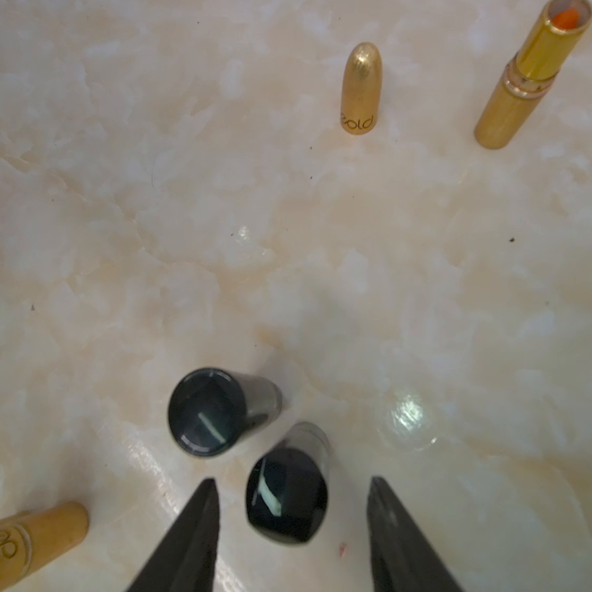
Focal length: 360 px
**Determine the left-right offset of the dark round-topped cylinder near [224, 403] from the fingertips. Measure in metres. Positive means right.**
-0.017

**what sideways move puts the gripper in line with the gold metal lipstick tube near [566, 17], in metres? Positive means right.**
+0.094

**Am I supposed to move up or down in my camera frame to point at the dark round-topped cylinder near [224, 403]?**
up

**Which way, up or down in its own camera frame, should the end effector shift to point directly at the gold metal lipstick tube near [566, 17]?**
up

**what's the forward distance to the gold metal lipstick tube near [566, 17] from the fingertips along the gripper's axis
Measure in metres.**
0.089

